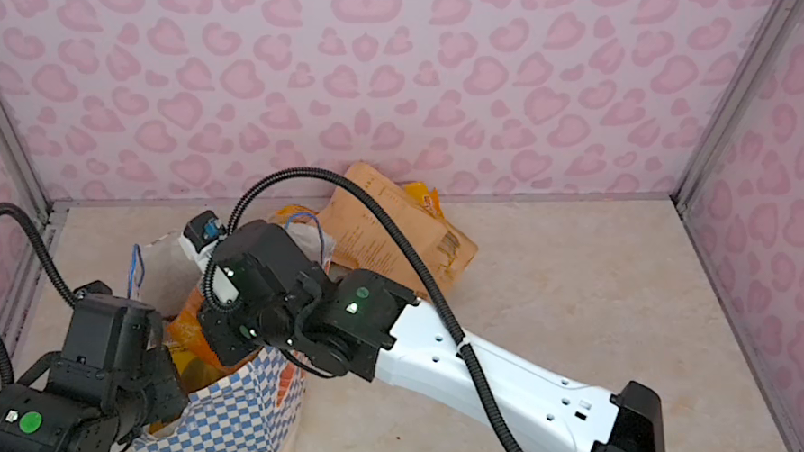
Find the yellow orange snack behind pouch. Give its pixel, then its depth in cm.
(418, 188), 118.4 cm
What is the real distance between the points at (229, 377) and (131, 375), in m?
0.164
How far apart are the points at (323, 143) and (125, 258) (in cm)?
58.2
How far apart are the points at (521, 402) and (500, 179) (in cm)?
80.2
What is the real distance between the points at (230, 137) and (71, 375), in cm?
69.7
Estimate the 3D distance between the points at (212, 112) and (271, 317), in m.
0.597
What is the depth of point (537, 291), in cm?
110.7
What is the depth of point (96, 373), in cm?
52.0
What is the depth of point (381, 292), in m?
0.561
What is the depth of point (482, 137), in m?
1.164
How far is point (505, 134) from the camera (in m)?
1.167
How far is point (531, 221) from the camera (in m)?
1.210
